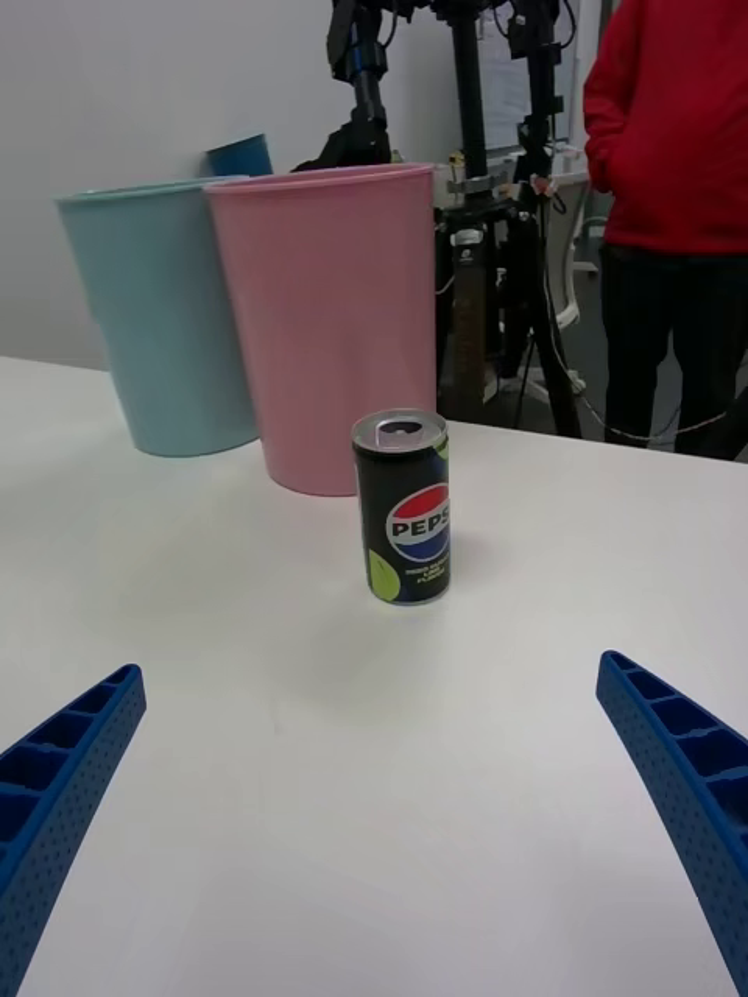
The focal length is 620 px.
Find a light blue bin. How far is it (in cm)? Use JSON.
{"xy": [156, 310], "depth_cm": 49.2}
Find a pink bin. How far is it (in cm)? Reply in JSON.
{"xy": [331, 320], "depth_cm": 40.5}
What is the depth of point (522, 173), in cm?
92.1
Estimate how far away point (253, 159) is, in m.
1.920
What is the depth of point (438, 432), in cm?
32.6
